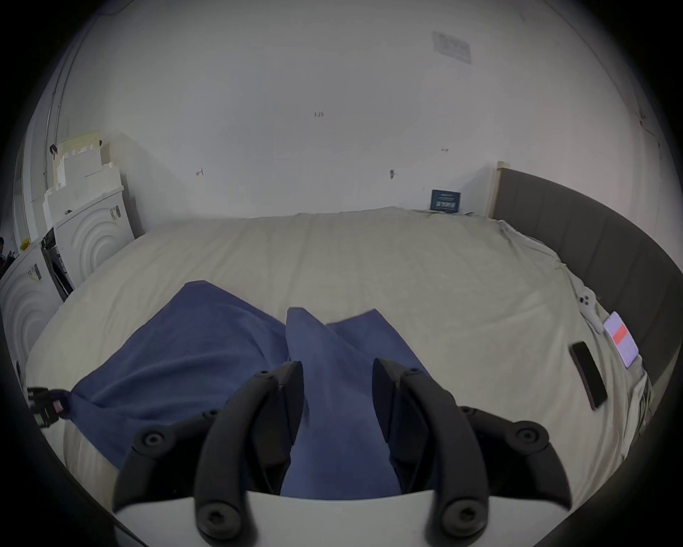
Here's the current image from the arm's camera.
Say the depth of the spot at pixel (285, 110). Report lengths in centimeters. The depth is 68.2cm.
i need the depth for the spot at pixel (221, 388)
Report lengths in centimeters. Close to 21.0cm.
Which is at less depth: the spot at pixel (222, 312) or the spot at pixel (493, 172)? The spot at pixel (222, 312).
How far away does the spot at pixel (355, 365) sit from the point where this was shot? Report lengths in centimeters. Approximately 23.9cm.
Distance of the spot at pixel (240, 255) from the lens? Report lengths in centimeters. 52.8cm from the camera.
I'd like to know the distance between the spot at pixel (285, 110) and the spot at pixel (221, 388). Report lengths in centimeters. Roughly 99.9cm.
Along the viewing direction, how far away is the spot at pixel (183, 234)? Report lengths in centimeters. 70.9cm or so.
